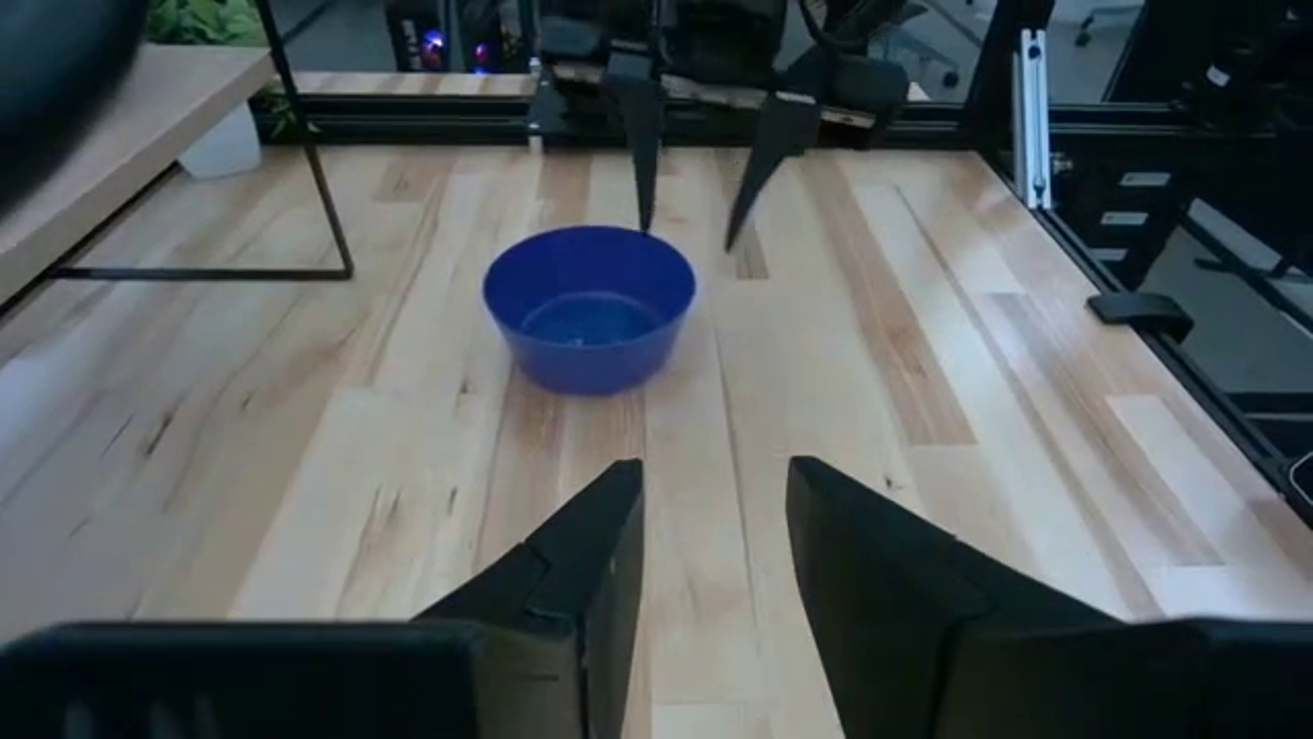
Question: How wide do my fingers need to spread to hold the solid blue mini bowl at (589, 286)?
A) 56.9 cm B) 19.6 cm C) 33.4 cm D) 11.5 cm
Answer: D

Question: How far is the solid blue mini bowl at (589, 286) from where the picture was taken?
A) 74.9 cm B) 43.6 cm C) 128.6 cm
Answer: B

